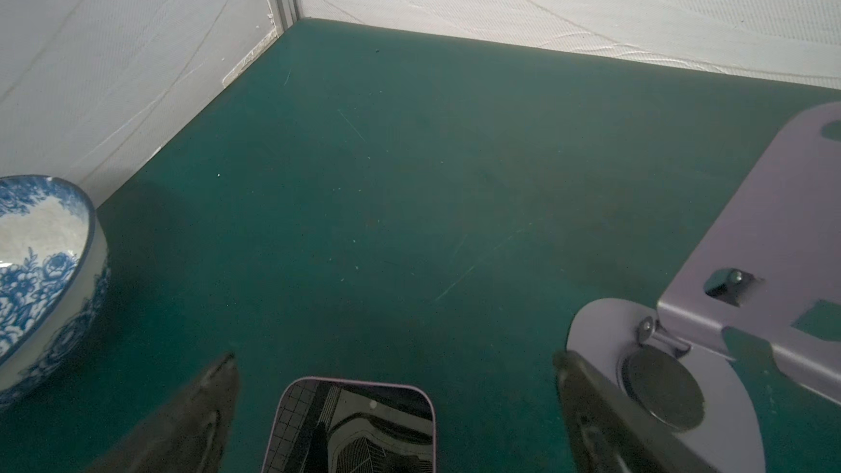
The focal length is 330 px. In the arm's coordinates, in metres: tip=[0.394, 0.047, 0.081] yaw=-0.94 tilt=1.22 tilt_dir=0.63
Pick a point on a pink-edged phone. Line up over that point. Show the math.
Pink-edged phone: pixel (354, 432)
Spot straight below the gripper: (396, 422)
Error right in the image ≈ -0.019 m
Error up in the image ≈ -0.004 m
Image right, in the arm's axes = (cos(yaw), sin(yaw)) = (cos(-0.94), sin(-0.94)) = (0.590, -0.808)
Image up, in the arm's axes = (-sin(yaw), cos(yaw)) = (0.808, 0.590)
Move = error right × image right + error up × image up = -0.019 × (0.590, -0.808) + (-0.004) × (0.808, 0.590) = (-0.014, 0.013) m
Target = tip + move = (0.394, 0.047) + (-0.014, 0.013) = (0.380, 0.060) m
Length of the move = √((-0.014)² + 0.013²) = 0.019 m
Lined up already (within 0.02 m)? 0.019 < 0.02, so yes
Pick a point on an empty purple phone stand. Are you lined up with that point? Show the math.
Empty purple phone stand: pixel (764, 260)
Spot straight below the gripper: (396, 422)
Error right in the image ≈ 0.123 m
Error up in the image ≈ 0.029 m
Image right, in the arm's axes = (cos(yaw), sin(yaw)) = (cos(-0.94), sin(-0.94)) = (0.590, -0.808)
Image up, in the arm's axes = (-sin(yaw), cos(yaw)) = (0.808, 0.590)
Move = error right × image right + error up × image up = 0.123 × (0.590, -0.808) + 0.029 × (0.808, 0.590) = (0.096, -0.082) m
Target = tip + move = (0.394, 0.047) + (0.096, -0.082) = (0.490, -0.035) m
Length of the move = √(0.096² + (-0.082)²) = 0.126 m
Lined up (within 0.02 m)? 0.126 ≥ 0.02, so no
